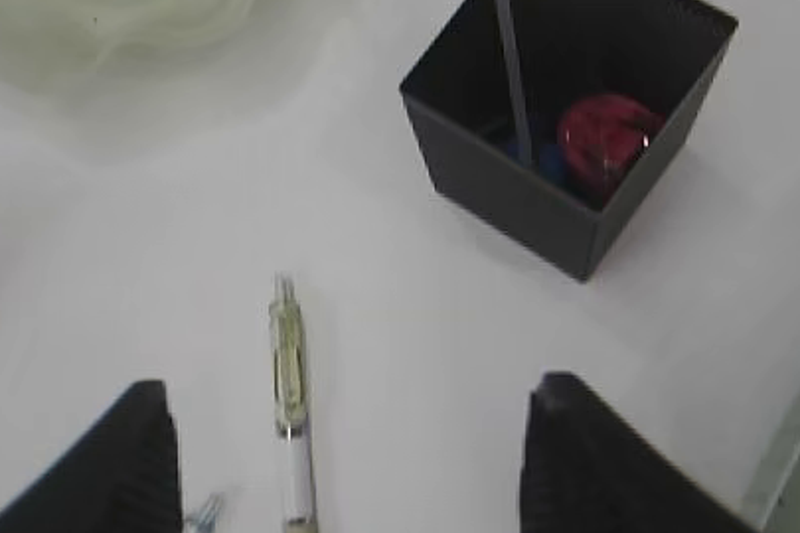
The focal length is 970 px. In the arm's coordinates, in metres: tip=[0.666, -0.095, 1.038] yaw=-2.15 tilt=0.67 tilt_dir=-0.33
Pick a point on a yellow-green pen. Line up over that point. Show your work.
Yellow-green pen: at (293, 498)
Where the gripper would land: (458, 412)
Error right in the image ≈ -0.062 m
Error up in the image ≈ -0.031 m
Image right, in the arm's axes = (cos(yaw), sin(yaw)) = (cos(-2.15), sin(-2.15)) = (-0.547, -0.837)
Image up, in the arm's axes = (-sin(yaw), cos(yaw)) = (0.837, -0.547)
Move = error right · image right + error up · image up = -0.062 · (-0.547, -0.837) + (-0.031) · (0.837, -0.547) = (0.008, 0.069) m
Target = tip + move = (0.666, -0.095) + (0.008, 0.069) = (0.674, -0.026) m
Length of the move = √(0.008² + 0.069²) = 0.069 m
Lined up before moving (within 0.02 m)? 0.069 ≥ 0.02, so no
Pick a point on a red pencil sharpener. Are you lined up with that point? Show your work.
Red pencil sharpener: at (611, 133)
Where the gripper would land: (458, 412)
Error right in the image ≈ 0.062 m
Error up in the image ≈ 0.103 m
Image right, in the arm's axes = (cos(yaw), sin(yaw)) = (cos(-2.15), sin(-2.15)) = (-0.547, -0.837)
Image up, in the arm's axes = (-sin(yaw), cos(yaw)) = (0.837, -0.547)
Move = error right · image right + error up · image up = 0.062 · (-0.547, -0.837) + 0.103 · (0.837, -0.547) = (0.052, -0.108) m
Target = tip + move = (0.666, -0.095) + (0.052, -0.108) = (0.718, -0.203) m
Length of the move = √(0.052² + (-0.108)²) = 0.120 m
Lined up (within 0.02 m)? 0.120 ≥ 0.02, so no
